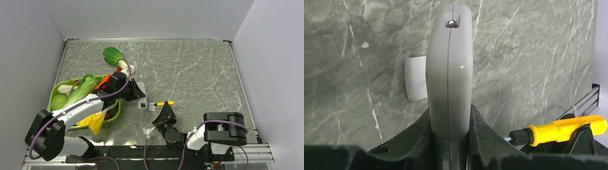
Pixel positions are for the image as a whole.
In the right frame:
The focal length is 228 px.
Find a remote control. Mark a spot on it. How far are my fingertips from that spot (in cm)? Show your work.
Where the fingertips would meet: pixel (455, 109), depth ≈ 14.9 cm
Remote control: pixel (449, 75), depth ≈ 7.8 cm
Forward = object depth − fingertip depth = 7.8 − 14.9 = -7.1 cm
Right of the fingertips ≈ 0.1 cm
Down from the fingertips ≈ -2.0 cm
Distance = √(forward² + right² + down²) = √((-7.1)² + 0.1² + (-2.0)²) = 7.4 cm
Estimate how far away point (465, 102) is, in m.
0.087
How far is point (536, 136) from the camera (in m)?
0.194
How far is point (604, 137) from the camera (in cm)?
72.3
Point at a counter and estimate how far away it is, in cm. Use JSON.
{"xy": [540, 11], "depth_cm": 40.3}
